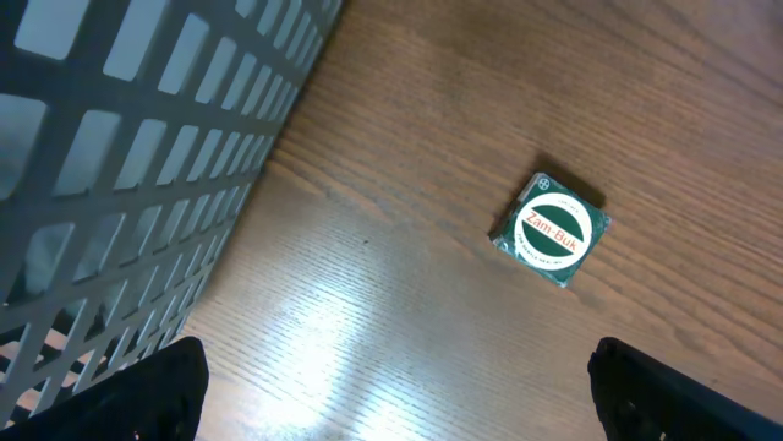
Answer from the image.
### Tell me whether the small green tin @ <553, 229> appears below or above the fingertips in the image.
Above

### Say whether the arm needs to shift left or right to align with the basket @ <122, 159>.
left

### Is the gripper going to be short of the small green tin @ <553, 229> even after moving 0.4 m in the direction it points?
No

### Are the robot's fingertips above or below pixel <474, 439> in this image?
Above

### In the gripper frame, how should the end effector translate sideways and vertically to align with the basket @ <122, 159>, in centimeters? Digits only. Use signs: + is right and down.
[-8.7, -3.4]

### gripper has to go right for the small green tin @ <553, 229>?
Yes

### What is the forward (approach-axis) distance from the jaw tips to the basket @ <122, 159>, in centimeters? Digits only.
5.2

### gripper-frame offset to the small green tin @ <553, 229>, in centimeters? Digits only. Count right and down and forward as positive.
[11.6, 6.0, 18.6]

